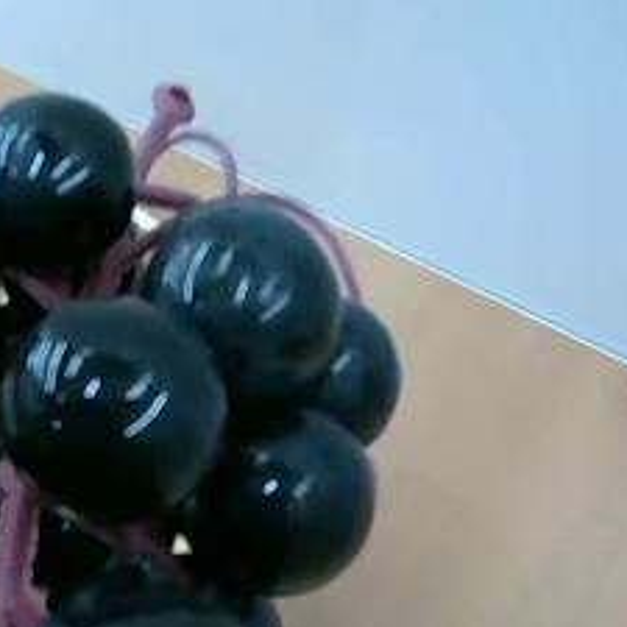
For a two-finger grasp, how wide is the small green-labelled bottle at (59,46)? No small green-labelled bottle in this image
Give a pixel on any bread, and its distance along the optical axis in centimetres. Not in view
Could you tell me the width of the grape at (68,450)? About 2.1 centimeters
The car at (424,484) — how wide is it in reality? Car not visible
